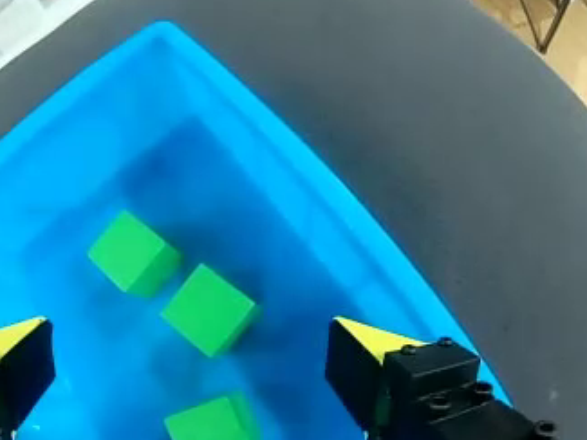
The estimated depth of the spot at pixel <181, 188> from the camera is 20.3cm.
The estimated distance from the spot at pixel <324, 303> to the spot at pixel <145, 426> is 11.0cm.
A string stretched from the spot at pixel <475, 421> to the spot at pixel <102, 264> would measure 16.0cm.
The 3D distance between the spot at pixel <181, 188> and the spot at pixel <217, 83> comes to 7.8cm.
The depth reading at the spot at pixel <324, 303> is 18.0cm.
